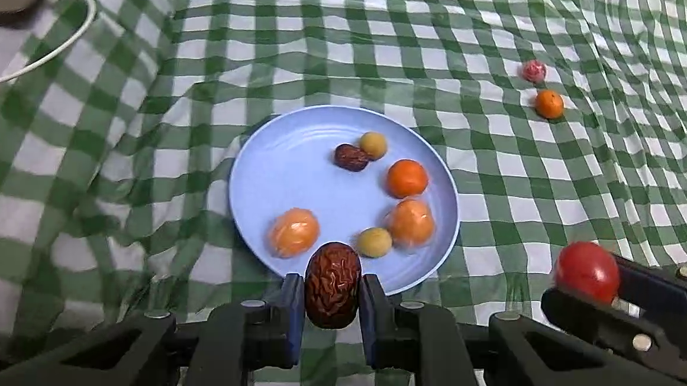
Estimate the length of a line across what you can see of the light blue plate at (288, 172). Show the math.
Physical size ≈ 20.2 cm
Edges: (228, 180), (459, 211)
Apparent size = √((459 - 228)² + (211 - 180)²) = 233 px
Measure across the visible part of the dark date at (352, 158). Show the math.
Physical size ≈ 3.3 cm
Edges: (334, 151), (367, 164)
Apparent size = √((367 - 334)² + (164 - 151)²) = 35 px
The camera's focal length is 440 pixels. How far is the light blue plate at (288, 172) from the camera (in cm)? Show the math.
Distance = focal length × physical size / apparent size = 440 × 20.2 / 233 = 38.1 cm
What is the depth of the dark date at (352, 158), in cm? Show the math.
Distance = focal length × physical size / apparent size = 440 × 3.3 / 35 = 41.5 cm
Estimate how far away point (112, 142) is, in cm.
31.4
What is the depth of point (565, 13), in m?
0.631
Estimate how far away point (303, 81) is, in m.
0.466
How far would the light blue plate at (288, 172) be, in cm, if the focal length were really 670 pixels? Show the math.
Distance = focal length × physical size / apparent size = 670 × 20.2 / 233 = 58.1 cm
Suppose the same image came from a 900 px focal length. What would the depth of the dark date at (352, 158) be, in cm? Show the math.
Distance = focal length × physical size / apparent size = 900 × 3.3 / 35 = 84.9 cm
